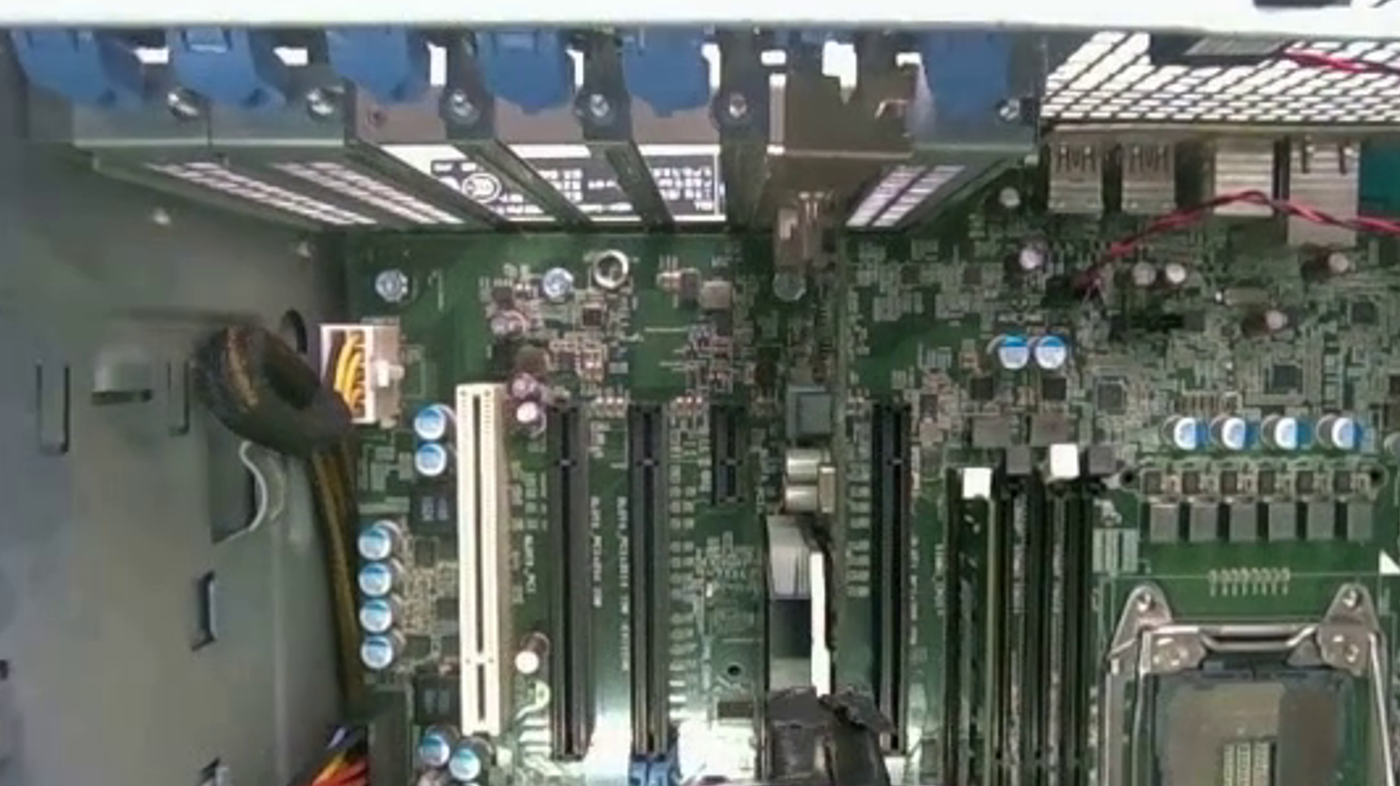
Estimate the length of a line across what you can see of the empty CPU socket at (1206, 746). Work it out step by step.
Physical size ≈ 7.6 cm
Endpoints: (1107, 746), (1388, 746)
Apparent size = 1388 - 1107 = 281 px
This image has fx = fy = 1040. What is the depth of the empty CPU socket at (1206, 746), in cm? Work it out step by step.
Distance = focal length × physical size / apparent size = 1040 × 7.6 / 281 = 28.1 cm
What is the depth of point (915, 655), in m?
0.27
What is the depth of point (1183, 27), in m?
0.12
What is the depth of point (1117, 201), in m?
0.25
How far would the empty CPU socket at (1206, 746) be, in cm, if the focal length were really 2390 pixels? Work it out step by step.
Distance = focal length × physical size / apparent size = 2390 × 7.6 / 281 = 64.6 cm
